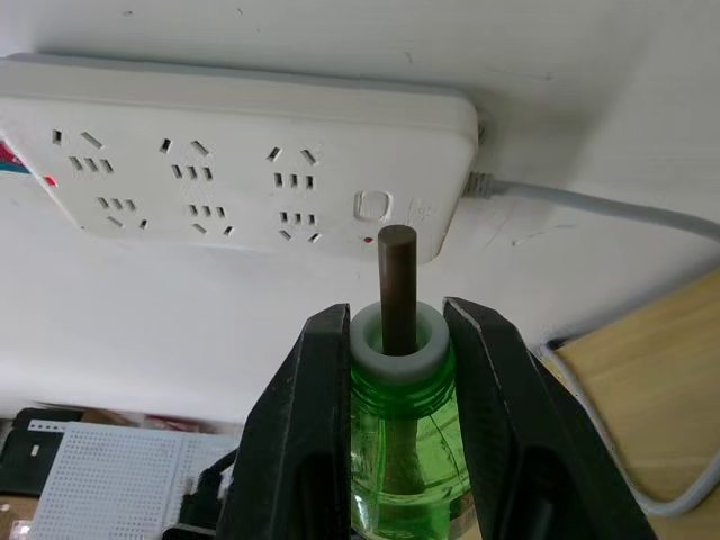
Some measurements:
3D dist the green liquid bottle located at column 394, row 451 to the spot at column 568, row 267 (cm): 22.9
nearer of the spot at column 496, row 89 and the green liquid bottle located at column 394, row 451: green liquid bottle located at column 394, row 451
measured depth of the spot at column 189, row 102 (cm): 14.9
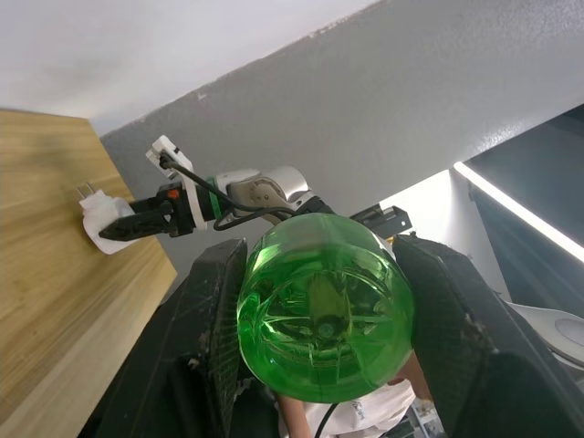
3D dist the spot at column 176, row 154 to the heater located at column 101, row 219 (cm): 11.2
nearer of the spot at column 90, row 240 and the spot at column 180, row 21: spot at column 180, row 21
measured depth of the heater located at column 101, row 219 (cm): 40.9
